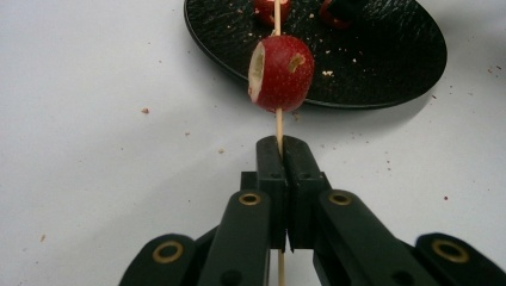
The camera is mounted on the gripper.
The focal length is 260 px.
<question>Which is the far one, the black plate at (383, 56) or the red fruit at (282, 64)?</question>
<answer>The black plate is farther.</answer>
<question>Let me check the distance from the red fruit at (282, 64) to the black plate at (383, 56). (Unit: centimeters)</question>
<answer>15.6 cm</answer>
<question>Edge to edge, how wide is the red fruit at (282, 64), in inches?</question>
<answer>Close to 0.9 in.</answer>
